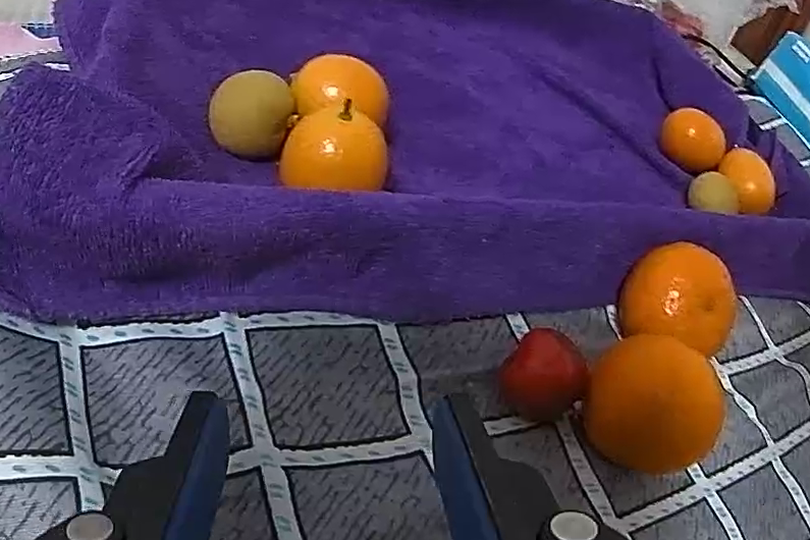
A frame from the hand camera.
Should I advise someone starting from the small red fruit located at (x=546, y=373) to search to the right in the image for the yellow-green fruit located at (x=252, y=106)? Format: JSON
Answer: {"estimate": "no"}
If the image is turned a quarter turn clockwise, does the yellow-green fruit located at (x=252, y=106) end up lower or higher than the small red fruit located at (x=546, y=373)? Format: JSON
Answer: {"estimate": "higher"}
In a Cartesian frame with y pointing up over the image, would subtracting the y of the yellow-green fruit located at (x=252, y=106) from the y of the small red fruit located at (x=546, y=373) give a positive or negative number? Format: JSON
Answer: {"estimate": "negative"}
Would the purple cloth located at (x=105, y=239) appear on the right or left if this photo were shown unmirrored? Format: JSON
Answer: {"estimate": "left"}
